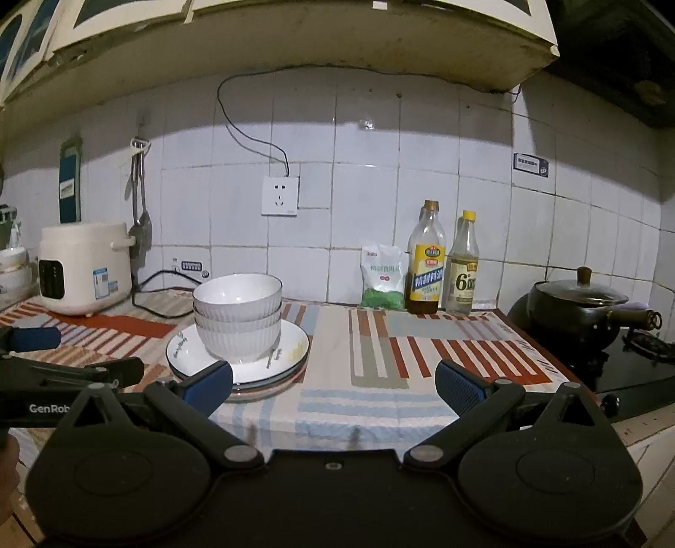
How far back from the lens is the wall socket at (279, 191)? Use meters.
Approx. 0.709 m.
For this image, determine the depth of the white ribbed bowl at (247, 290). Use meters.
Approx. 0.446 m.
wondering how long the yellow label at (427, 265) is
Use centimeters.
Approx. 13.0 cm.
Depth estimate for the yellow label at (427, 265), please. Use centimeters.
Approx. 68.3 cm.
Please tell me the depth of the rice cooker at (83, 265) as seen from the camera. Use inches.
Approx. 20.6 in.
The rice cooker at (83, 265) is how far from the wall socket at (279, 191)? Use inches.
Approx. 19.3 in.
